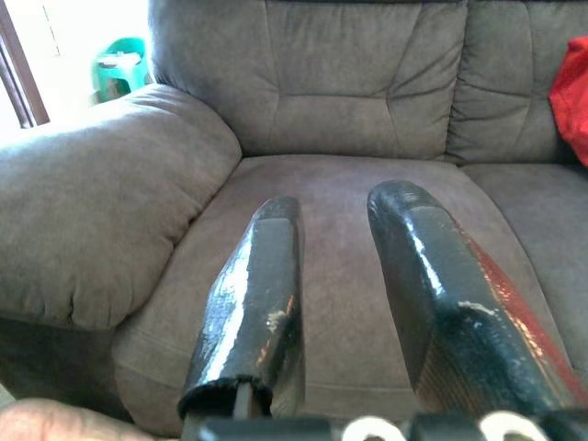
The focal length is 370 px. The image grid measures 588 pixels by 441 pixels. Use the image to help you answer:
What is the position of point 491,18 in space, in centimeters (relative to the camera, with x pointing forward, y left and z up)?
(72.3, -38.7, 37.6)

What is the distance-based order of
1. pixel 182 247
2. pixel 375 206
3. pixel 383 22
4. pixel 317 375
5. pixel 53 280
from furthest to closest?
pixel 383 22, pixel 182 247, pixel 317 375, pixel 53 280, pixel 375 206

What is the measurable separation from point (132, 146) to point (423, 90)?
565 millimetres

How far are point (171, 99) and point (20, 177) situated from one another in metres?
0.386

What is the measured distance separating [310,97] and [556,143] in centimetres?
49.7

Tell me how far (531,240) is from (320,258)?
1.000 ft

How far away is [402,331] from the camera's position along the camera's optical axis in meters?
0.081

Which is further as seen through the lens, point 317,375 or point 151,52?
point 151,52

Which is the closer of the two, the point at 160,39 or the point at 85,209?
the point at 85,209

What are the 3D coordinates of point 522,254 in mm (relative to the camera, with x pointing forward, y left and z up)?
(494, -308, -57)

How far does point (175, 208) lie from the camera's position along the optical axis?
501 millimetres

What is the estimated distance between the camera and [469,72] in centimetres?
74.7

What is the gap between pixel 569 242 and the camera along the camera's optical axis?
49.9cm

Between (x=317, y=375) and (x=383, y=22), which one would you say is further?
(x=383, y=22)

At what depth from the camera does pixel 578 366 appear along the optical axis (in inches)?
15.38

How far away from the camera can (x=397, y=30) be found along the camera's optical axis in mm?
731

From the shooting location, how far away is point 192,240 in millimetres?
502

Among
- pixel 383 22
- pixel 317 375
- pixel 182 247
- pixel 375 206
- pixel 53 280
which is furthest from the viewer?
pixel 383 22

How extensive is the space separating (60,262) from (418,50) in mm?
712

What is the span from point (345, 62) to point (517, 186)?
0.395 meters

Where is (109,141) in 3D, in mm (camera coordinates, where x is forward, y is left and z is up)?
(496, 245, 93)

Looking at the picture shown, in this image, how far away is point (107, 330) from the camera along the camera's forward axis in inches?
15.03

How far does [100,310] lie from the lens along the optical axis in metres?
0.368
